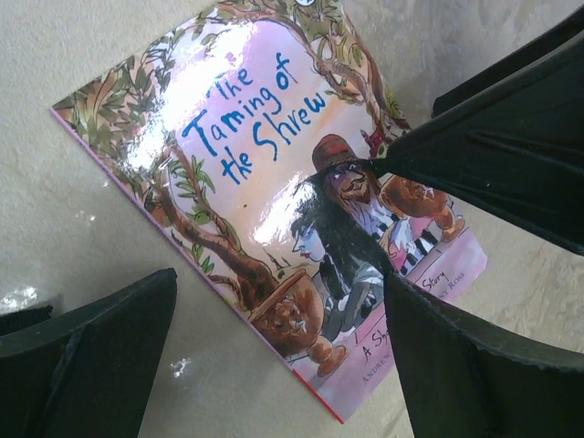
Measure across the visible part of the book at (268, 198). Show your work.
Physical size ≈ 13.0 cm
Edges: (194, 267), (390, 88)
Apparent size = √((390 - 194)² + (267 - 88)²) = 265 px
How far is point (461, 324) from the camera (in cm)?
9.1
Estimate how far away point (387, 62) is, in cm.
19.5
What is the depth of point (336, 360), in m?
0.19
